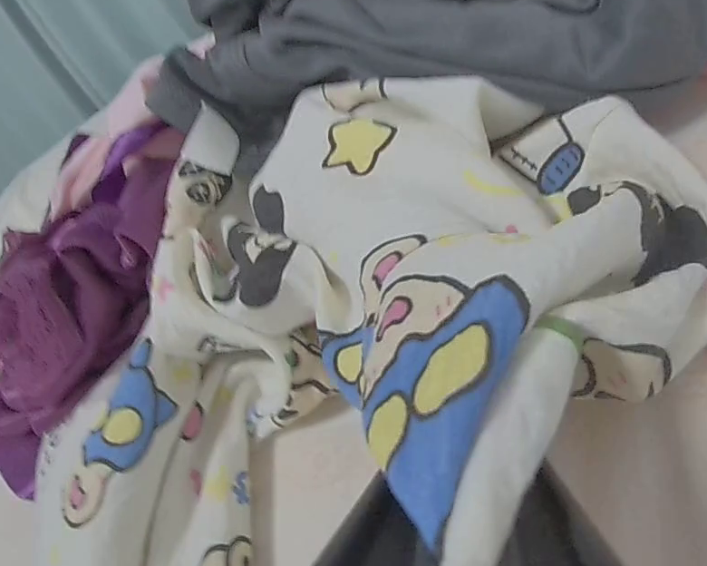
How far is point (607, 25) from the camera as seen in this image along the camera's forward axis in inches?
4.94

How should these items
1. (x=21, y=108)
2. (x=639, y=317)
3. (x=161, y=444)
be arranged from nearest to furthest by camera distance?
(x=639, y=317) → (x=161, y=444) → (x=21, y=108)

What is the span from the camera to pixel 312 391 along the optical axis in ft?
0.484

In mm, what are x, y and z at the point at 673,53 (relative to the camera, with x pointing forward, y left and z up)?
(120, -106, 74)

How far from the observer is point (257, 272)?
0.146m

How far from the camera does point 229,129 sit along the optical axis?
183mm

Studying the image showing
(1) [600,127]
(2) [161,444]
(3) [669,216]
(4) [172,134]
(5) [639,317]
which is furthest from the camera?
(4) [172,134]

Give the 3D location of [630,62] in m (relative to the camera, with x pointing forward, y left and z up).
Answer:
(0.120, -0.087, 0.068)

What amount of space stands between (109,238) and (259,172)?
0.065 m

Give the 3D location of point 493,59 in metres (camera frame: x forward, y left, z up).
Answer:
(0.127, -0.041, 0.067)

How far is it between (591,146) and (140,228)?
15.8 centimetres

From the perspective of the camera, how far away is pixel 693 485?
0.087 meters

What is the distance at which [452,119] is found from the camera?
0.428 ft

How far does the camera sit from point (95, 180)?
0.723 ft

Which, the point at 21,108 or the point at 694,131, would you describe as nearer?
the point at 694,131

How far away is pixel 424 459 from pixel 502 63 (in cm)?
11.4

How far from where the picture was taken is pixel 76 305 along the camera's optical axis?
17.4 cm

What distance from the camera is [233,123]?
184 mm

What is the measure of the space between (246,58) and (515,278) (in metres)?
0.138

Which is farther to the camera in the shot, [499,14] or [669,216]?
[499,14]

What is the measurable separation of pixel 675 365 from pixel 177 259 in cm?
14.8

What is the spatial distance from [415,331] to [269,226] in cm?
9.2

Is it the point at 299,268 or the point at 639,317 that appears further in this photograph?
the point at 299,268
